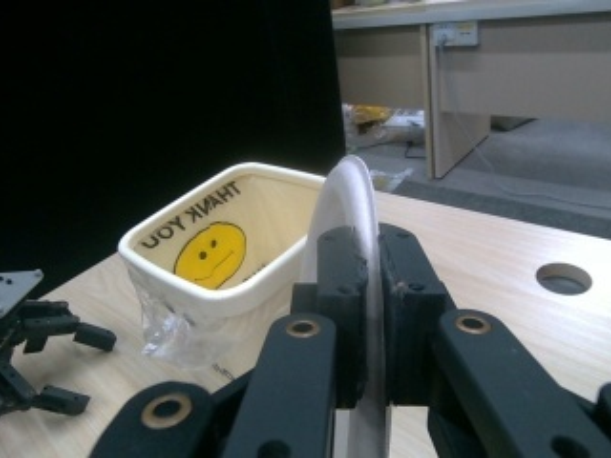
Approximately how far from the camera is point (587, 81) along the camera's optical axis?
130.9 cm

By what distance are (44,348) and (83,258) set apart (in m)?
1.014

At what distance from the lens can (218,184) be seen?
16.10 inches

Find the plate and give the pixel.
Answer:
(340,205)

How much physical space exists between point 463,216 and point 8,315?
0.503m

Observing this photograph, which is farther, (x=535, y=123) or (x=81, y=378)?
(x=535, y=123)

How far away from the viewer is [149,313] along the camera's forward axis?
13.40 inches

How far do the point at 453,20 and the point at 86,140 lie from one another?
1289 mm

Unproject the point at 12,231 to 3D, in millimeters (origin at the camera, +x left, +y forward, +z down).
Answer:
(841, 1224, 8)

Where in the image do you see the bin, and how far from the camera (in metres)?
[207, 250], 0.416 metres

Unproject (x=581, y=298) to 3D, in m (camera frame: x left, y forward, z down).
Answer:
(-0.261, 0.378, 0.066)

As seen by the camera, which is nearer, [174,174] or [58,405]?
[58,405]

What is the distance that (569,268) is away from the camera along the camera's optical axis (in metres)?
0.419

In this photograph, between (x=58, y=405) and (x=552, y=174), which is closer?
(x=58, y=405)

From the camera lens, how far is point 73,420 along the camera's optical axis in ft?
1.275

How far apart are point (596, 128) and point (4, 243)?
2493 millimetres

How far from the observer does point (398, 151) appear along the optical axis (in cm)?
220.6

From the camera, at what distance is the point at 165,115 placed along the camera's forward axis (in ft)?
4.415

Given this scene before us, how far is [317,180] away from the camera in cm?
36.4
